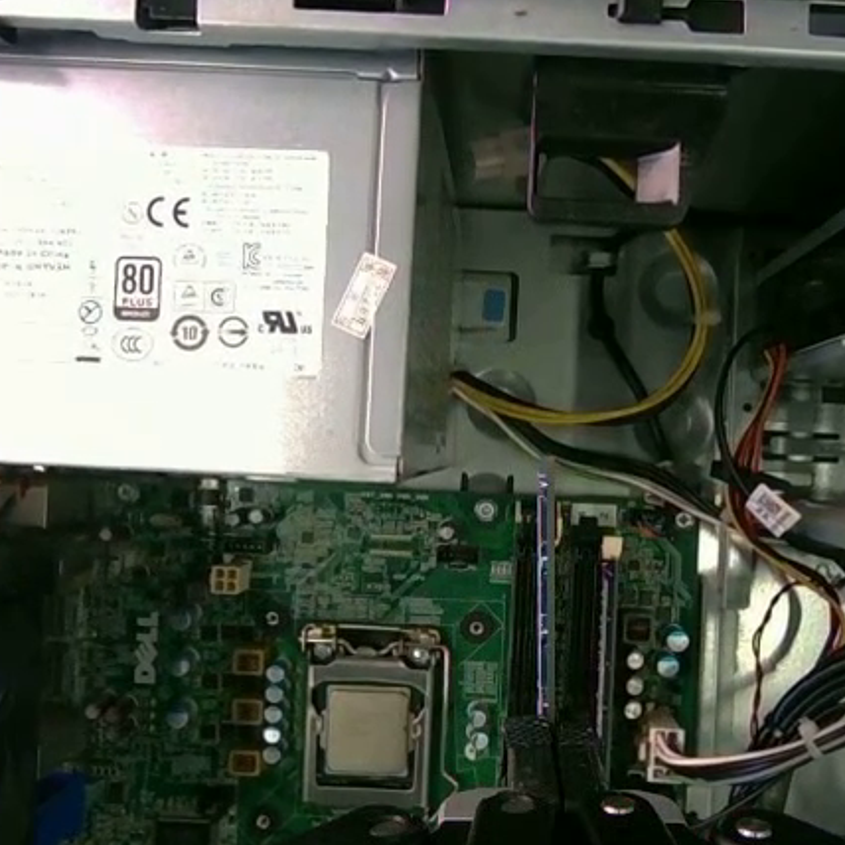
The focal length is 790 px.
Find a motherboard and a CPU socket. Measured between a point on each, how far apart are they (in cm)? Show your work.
Motherboard: at (281, 656), depth ≈ 28.5 cm
CPU socket: at (374, 711), depth ≈ 28.1 cm
Difference in the image plane ≈ 3.9 cm
Depth difference = 28.5 − 28.1 = 0.4 cm
Straight-line distance = √(difference in the image plane² + depth difference²) = √(3.9² + 0.4²) = 3.9 cm
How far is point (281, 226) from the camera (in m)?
0.147
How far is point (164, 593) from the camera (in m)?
0.287
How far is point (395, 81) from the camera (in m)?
0.147
